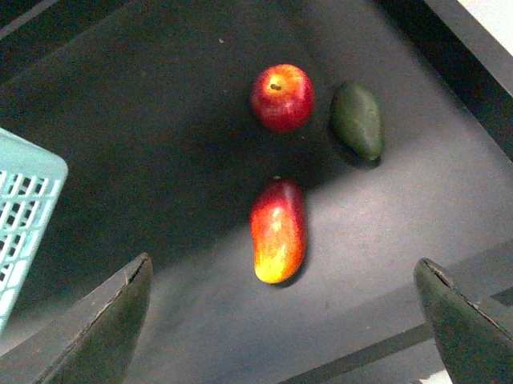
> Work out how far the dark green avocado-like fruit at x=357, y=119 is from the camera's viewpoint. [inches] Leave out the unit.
14.2
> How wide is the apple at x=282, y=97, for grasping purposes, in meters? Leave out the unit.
0.075
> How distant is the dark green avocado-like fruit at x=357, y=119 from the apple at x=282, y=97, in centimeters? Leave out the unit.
8.9
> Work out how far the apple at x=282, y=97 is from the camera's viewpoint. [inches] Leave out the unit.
14.7
